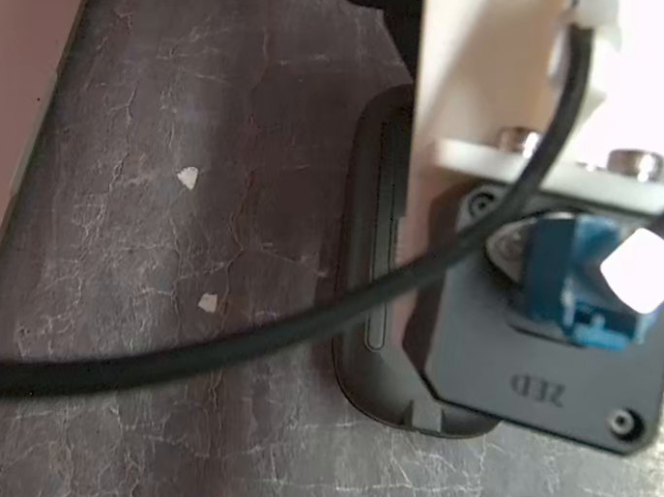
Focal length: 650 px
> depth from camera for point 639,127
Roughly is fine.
Roughly 5 inches from the viewpoint.
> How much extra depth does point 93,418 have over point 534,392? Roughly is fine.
5 inches farther.
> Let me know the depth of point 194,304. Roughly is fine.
About 10 inches from the camera.
